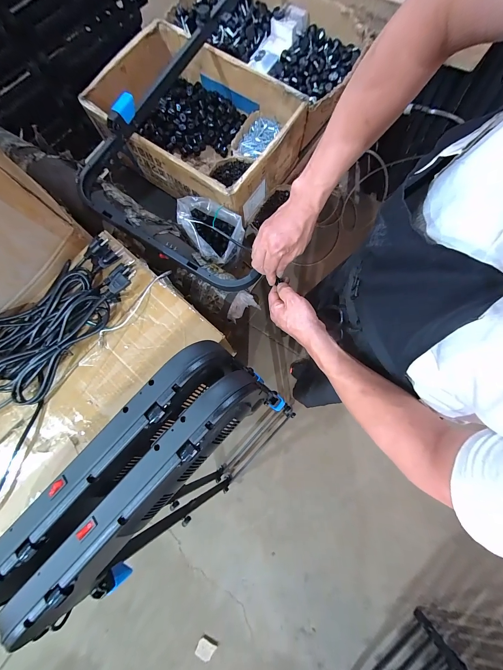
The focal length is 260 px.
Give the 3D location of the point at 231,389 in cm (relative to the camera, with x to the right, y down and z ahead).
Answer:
(-2.9, 7.7, 35.6)

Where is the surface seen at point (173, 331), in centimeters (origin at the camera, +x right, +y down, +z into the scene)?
(-14.7, -0.7, 47.1)

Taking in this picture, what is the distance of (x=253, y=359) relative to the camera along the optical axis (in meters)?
1.375

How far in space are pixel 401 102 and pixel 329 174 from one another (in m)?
0.111

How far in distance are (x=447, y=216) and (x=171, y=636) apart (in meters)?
1.833

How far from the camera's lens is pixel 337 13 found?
2.496ft

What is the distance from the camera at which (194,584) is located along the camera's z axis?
1.183m

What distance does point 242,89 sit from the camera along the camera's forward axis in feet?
2.435

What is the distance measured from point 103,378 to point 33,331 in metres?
0.153

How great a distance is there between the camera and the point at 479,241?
0.762 feet

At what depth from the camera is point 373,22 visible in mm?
755

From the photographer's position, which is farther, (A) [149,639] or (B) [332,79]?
(A) [149,639]

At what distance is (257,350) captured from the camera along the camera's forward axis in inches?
54.83

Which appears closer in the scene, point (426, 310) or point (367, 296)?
point (426, 310)

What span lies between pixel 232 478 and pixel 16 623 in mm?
1039

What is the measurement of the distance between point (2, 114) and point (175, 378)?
1.749m

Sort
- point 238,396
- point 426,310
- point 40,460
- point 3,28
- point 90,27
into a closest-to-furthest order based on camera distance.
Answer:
point 426,310, point 238,396, point 40,460, point 3,28, point 90,27

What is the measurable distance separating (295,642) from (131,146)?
2.048 m

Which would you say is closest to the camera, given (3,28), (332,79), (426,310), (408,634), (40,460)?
(426,310)

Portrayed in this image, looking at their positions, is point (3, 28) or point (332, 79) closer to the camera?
point (332, 79)

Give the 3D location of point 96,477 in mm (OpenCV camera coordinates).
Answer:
(-208, 190, 330)

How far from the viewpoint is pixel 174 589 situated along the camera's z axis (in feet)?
3.881

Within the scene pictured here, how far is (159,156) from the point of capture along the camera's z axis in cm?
65.1
